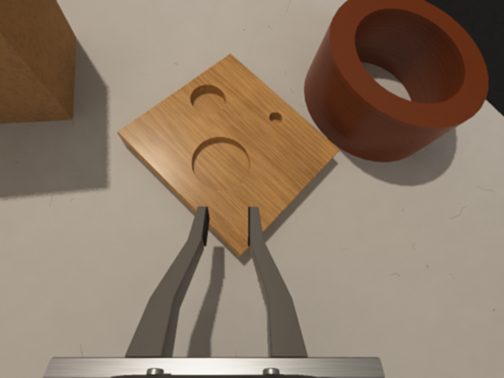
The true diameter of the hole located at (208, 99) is 2 cm.
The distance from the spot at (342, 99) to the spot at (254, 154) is 6 cm.
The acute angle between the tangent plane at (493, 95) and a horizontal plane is 90°.
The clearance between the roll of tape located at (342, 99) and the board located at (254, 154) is 1 cm.
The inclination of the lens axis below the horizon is 69°.
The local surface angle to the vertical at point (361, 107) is 0°.
